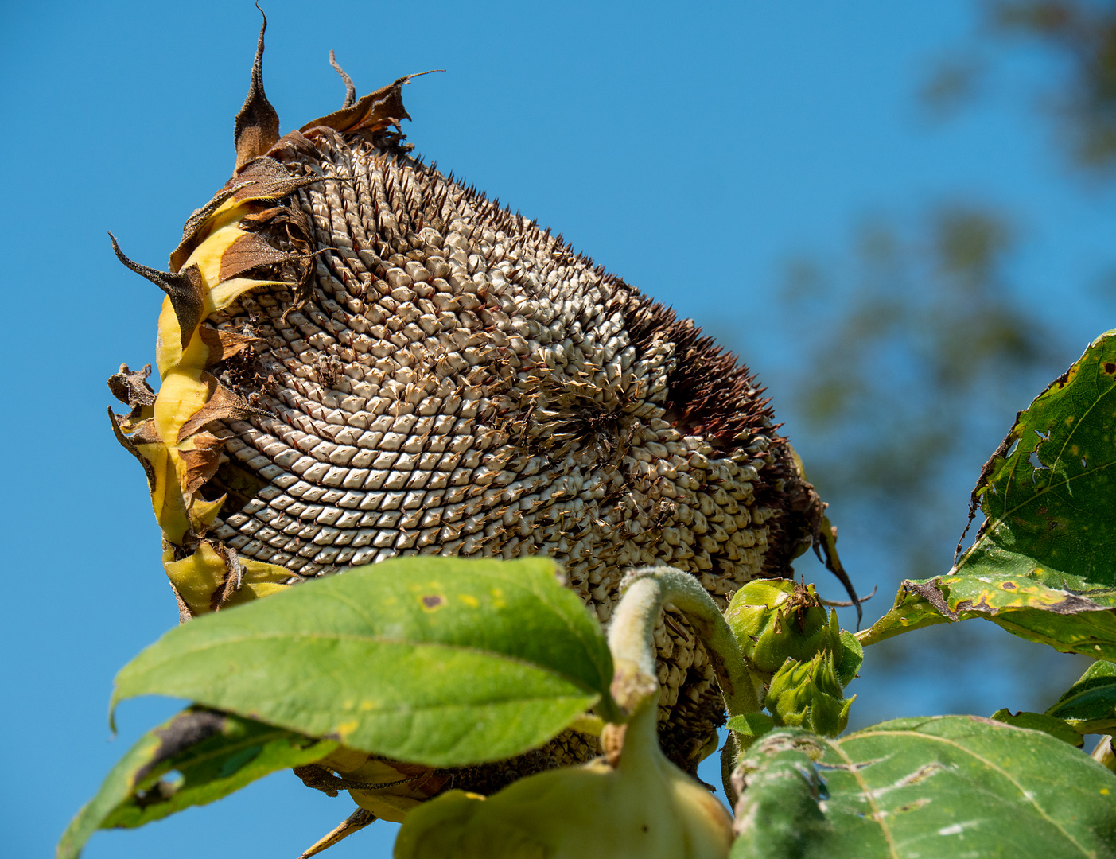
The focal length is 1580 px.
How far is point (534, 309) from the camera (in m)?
0.513
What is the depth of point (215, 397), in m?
0.501
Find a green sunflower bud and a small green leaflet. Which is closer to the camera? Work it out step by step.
Green sunflower bud: at (778, 623), depth ≈ 46.9 cm
Small green leaflet: at (398, 659), depth ≈ 33.5 cm
Depths: 33.5 < 46.9
Answer: small green leaflet
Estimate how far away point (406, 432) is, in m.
0.493
